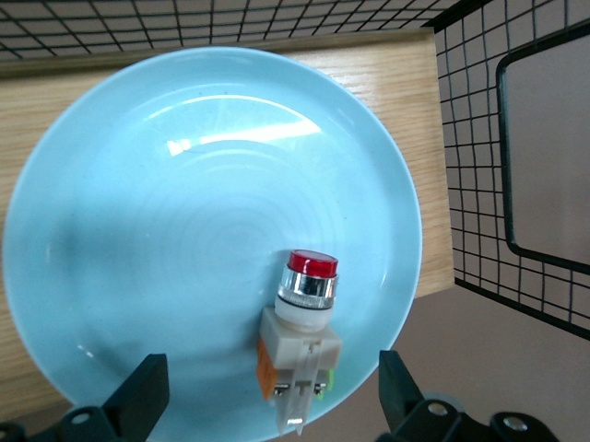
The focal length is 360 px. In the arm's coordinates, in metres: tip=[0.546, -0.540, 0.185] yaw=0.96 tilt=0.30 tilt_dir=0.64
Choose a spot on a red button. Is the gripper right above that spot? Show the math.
Red button: pixel (303, 332)
Where the gripper would land: (275, 359)
Error right in the picture ≈ 0.015 m
Error up in the picture ≈ 0.010 m
Picture right, in the arm's axes = (cos(yaw), sin(yaw)) = (cos(0.96), sin(0.96)) = (0.574, 0.819)
Picture up, in the arm's axes = (-sin(yaw), cos(yaw)) = (-0.819, 0.574)
Move = error right × picture right + error up × picture up = 0.015 × (0.574, 0.819) + 0.010 × (-0.819, 0.574) = (0.000, 0.018) m
New position = tip + move = (0.546, -0.540) + (0.000, 0.018) = (0.546, -0.522) m
Length of the move = √(0.000² + 0.018²) = 0.018 m
Lined up (within 0.02 m)? 0.018 < 0.02, so yes
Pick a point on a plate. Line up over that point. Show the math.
Plate: pixel (184, 230)
Where the gripper would land: (275, 359)
Error right in the picture ≈ -0.036 m
Error up in the picture ≈ 0.058 m
Picture right, in the arm's axes = (cos(yaw), sin(yaw)) = (cos(0.96), sin(0.96)) = (0.574, 0.819)
Picture up, in the arm's axes = (-sin(yaw), cos(yaw)) = (-0.819, 0.574)
Move = error right × picture right + error up × picture up = -0.036 × (0.574, 0.819) + 0.058 × (-0.819, 0.574) = (-0.068, 0.004) m
New position = tip + move = (0.546, -0.540) + (-0.068, 0.004) = (0.478, -0.536) m
Length of the move = √((-0.068)² + 0.004²) = 0.068 m
Lined up to begin with (within 0.02 m)? 0.068 ≥ 0.02, so no
